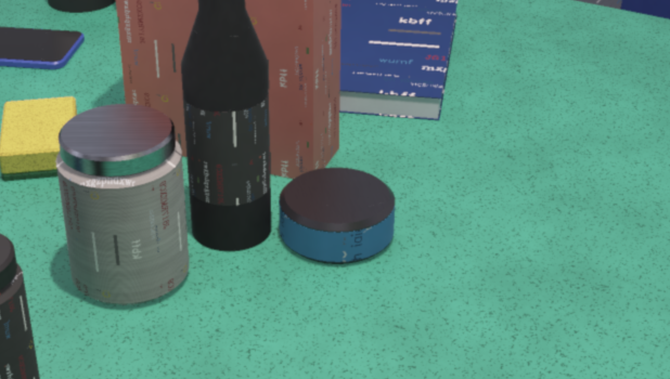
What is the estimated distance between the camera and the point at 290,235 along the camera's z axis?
0.809m

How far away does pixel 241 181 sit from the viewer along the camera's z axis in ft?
2.587

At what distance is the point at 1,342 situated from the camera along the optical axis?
62.7cm

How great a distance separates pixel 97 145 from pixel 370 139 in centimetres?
30.9

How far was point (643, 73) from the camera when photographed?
1075mm

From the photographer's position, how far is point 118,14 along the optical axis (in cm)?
88.4

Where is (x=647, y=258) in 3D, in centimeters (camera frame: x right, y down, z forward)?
(22.4, 4.9, 81.7)

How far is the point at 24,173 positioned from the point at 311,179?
0.788 feet

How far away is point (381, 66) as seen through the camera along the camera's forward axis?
3.384 ft

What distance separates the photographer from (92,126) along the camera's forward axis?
2.409 ft

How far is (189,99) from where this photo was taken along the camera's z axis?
0.764 meters

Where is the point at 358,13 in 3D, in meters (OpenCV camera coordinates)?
(0.024, -0.178, 1.136)

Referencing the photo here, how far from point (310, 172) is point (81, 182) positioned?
0.197 m

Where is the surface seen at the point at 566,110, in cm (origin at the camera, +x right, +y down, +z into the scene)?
(20.6, -7.0, 100.9)

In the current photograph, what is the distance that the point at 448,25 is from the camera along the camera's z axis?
111.2cm
